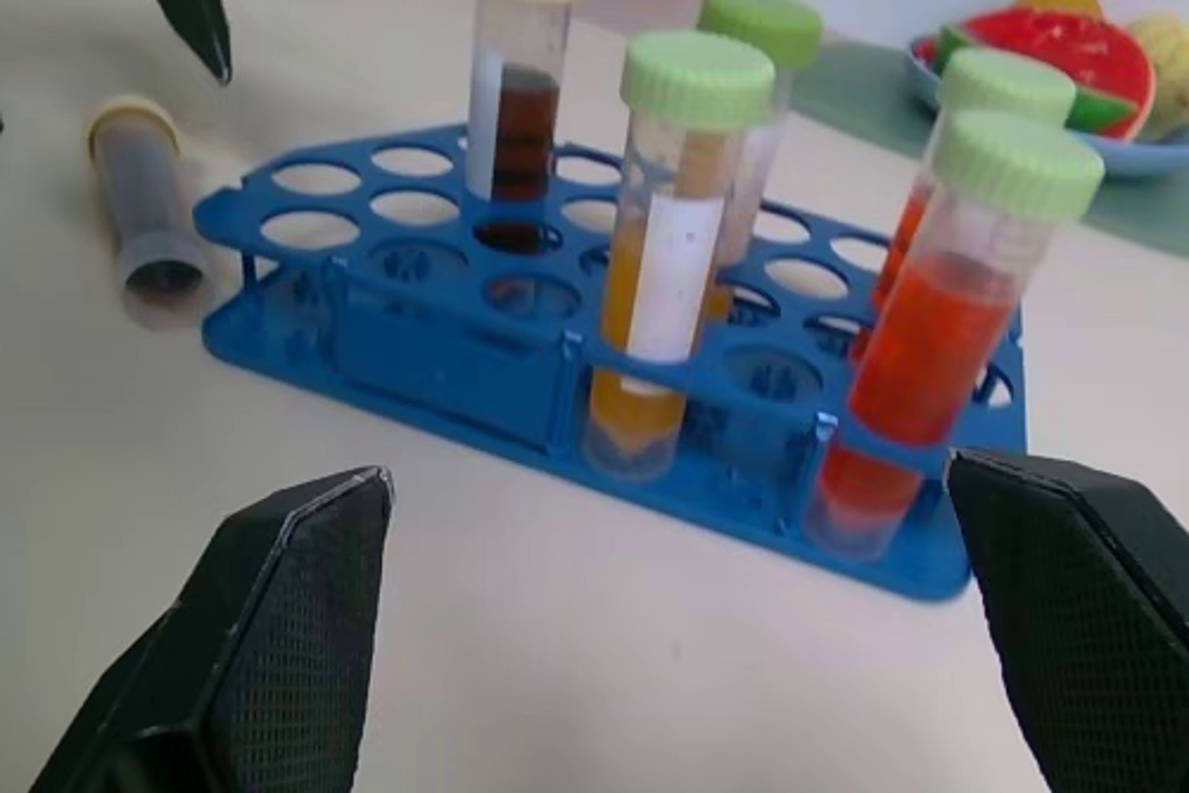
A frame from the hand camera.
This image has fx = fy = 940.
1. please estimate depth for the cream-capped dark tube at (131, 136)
The cream-capped dark tube at (131, 136) lies at roughly 13.0 inches from the camera.
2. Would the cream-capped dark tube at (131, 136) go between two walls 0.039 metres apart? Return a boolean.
true
